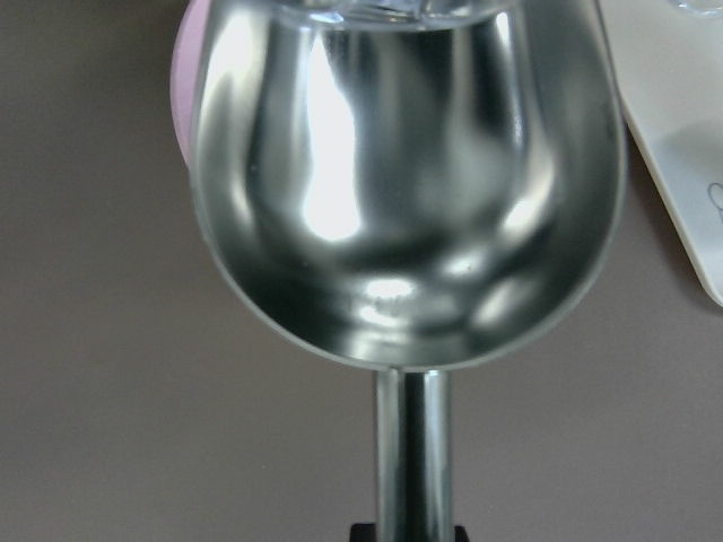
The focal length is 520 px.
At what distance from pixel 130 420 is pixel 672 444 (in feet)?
1.075

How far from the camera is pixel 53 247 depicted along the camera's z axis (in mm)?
318

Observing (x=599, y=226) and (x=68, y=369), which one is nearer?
(x=599, y=226)

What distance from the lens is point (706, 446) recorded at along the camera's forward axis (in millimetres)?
319

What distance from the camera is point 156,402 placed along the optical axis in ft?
1.020

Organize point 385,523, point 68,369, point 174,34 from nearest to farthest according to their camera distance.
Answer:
point 385,523 → point 68,369 → point 174,34

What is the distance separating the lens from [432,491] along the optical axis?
0.109m

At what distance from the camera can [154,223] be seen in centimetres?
32.2

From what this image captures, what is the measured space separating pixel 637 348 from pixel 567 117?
9.88 inches

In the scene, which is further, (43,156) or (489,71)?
(43,156)

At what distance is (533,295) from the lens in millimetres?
112

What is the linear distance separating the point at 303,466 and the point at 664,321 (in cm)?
24.0

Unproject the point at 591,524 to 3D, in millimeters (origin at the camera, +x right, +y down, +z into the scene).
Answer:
(137, 153, 312)

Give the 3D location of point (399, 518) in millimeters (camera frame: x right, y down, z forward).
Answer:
(8, 53, 110)

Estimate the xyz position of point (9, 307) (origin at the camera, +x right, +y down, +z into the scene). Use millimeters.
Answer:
(-213, 23, 313)

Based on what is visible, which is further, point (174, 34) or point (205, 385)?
point (174, 34)

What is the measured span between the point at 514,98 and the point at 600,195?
30 millimetres

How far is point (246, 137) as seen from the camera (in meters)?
0.119

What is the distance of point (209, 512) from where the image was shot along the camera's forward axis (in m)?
0.305

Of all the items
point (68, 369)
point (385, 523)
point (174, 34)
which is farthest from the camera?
point (174, 34)

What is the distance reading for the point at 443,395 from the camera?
111mm

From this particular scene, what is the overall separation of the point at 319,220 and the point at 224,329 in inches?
8.48

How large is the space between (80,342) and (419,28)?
28.0 centimetres
